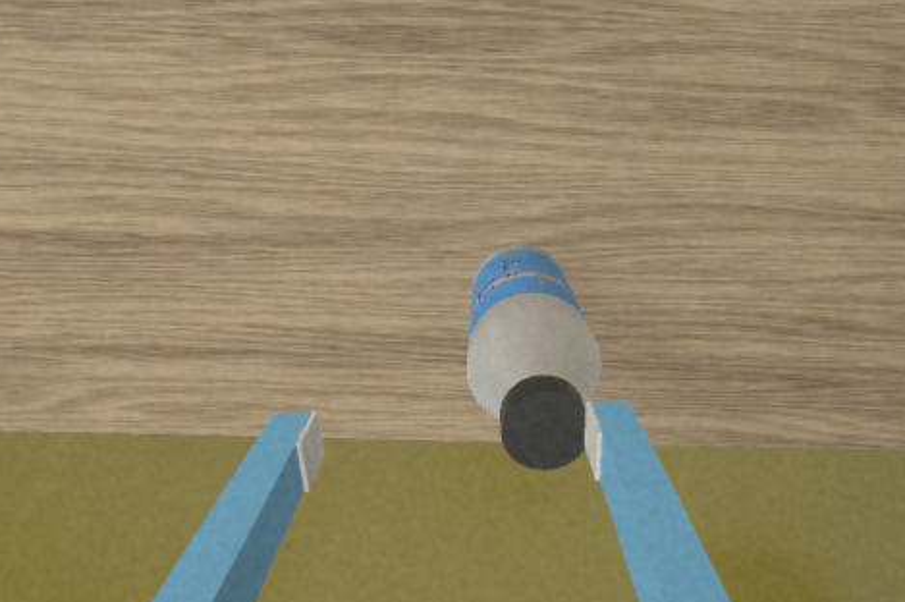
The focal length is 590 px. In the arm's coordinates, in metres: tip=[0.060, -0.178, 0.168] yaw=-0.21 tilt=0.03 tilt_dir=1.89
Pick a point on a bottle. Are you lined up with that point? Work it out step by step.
Bottle: pixel (531, 355)
Spot straight below the gripper: (470, 267)
Error right in the picture ≈ 0.025 m
Error up in the picture ≈ 0.001 m
Picture right, in the arm's axes = (cos(yaw), sin(yaw)) = (cos(-0.21), sin(-0.21)) = (0.978, -0.208)
Picture up, in the arm's axes = (-sin(yaw), cos(yaw)) = (0.208, 0.978)
Move = error right * picture right + error up * picture up = 0.025 * (0.978, -0.208) + 0.001 * (0.208, 0.978) = (0.025, -0.004) m
Target = tip + move = (0.060, -0.178) + (0.025, -0.004) = (0.085, -0.182) m
Length of the move = sqrt(0.025^2 + (-0.004)^2) = 0.025 m
Lined up (within 0.02 m)? 0.025 >= 0.02, so no
